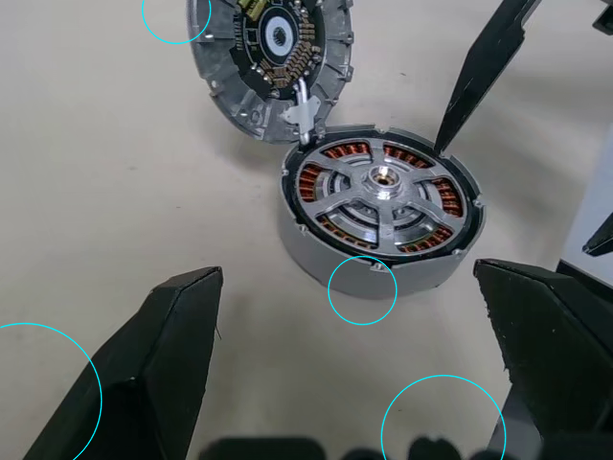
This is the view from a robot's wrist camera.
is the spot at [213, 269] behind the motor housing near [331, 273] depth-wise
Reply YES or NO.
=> NO
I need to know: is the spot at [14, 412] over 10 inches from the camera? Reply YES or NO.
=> NO
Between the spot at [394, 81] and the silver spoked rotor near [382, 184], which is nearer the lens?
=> silver spoked rotor near [382, 184]
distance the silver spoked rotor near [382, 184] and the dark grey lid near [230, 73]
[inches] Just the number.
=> 3.3
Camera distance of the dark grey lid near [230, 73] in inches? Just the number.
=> 6.4
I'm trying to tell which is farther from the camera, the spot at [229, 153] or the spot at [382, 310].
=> spot at [229, 153]
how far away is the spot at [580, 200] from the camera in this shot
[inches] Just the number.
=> 8.7
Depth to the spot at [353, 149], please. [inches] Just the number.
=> 7.4
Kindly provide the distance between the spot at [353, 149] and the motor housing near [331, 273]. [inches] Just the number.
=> 2.6
